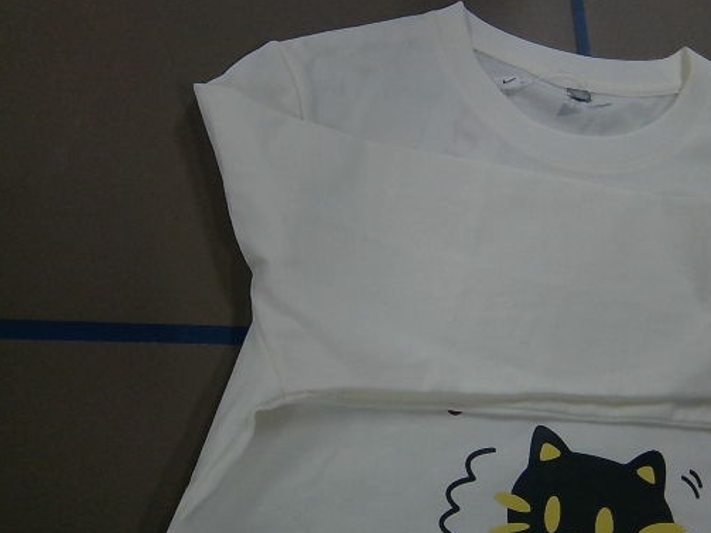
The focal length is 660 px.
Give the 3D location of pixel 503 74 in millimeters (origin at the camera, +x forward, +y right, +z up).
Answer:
(433, 97, 125)

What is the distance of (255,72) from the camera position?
1.298 ft

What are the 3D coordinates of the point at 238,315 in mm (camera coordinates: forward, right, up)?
(351, -63, -27)

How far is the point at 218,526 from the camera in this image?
31.3 centimetres

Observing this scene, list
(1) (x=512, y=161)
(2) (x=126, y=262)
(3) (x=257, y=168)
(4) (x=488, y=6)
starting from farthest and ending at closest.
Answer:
(4) (x=488, y=6) → (1) (x=512, y=161) → (3) (x=257, y=168) → (2) (x=126, y=262)

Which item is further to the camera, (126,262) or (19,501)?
(126,262)

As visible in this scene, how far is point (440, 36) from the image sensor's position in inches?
17.00

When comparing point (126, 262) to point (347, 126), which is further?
point (347, 126)

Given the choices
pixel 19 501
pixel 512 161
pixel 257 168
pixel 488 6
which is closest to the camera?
pixel 19 501

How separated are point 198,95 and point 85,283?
0.122 metres

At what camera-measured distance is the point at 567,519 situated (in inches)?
13.85

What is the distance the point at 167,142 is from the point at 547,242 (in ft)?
0.760

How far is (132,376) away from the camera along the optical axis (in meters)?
0.331

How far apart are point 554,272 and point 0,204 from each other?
31.2cm

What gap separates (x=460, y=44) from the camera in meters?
0.433

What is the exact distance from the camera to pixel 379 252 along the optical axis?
0.377m

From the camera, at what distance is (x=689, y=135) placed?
1.477ft

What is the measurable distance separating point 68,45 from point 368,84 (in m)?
0.176

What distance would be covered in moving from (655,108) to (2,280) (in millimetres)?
417

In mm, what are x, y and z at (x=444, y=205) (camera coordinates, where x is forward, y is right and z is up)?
(395, 53, 36)

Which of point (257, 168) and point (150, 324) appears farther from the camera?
point (257, 168)

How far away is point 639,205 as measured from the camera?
0.423 metres

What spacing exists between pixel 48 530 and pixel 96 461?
0.120 ft
